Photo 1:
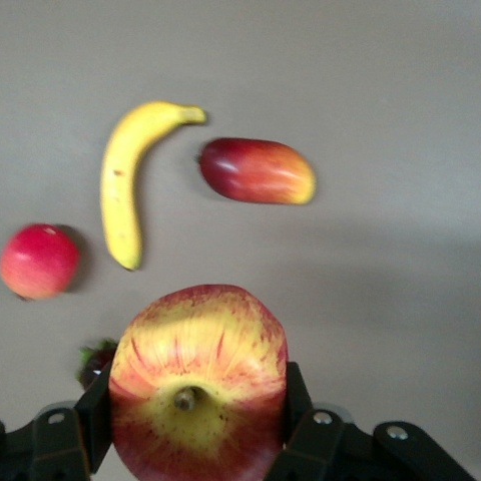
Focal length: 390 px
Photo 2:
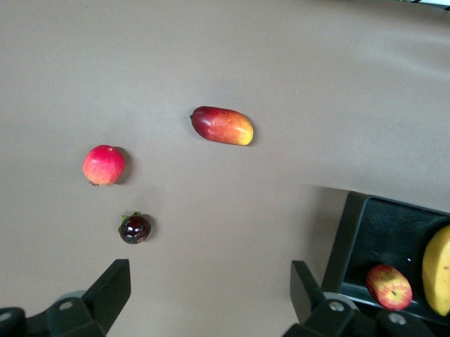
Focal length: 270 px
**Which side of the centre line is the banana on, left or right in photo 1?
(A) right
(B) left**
B

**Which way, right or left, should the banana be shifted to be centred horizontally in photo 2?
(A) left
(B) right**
A

